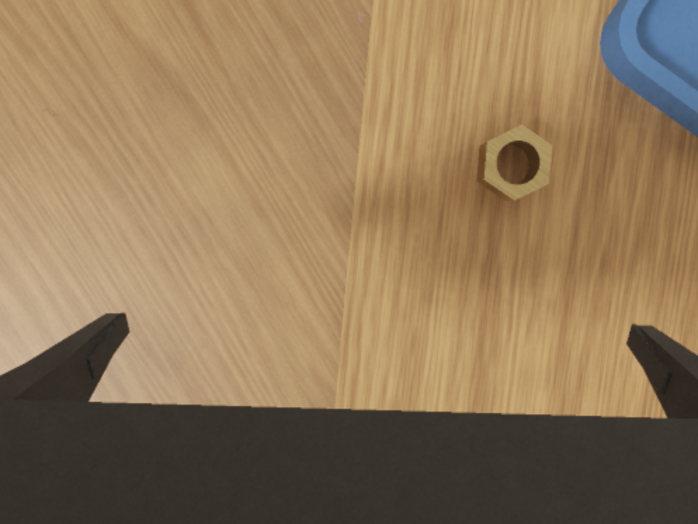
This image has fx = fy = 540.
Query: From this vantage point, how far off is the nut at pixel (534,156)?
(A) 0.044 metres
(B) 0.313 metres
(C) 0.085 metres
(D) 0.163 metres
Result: D
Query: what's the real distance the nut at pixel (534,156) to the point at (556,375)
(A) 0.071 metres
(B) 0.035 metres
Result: A
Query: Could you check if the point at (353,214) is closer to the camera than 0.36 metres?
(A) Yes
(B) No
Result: A
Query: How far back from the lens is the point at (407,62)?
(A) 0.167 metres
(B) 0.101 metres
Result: A
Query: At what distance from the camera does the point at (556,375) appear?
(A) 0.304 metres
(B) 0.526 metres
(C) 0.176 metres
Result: C
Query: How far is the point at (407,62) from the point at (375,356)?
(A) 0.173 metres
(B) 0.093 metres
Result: B
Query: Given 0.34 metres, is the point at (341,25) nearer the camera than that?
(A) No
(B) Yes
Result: B
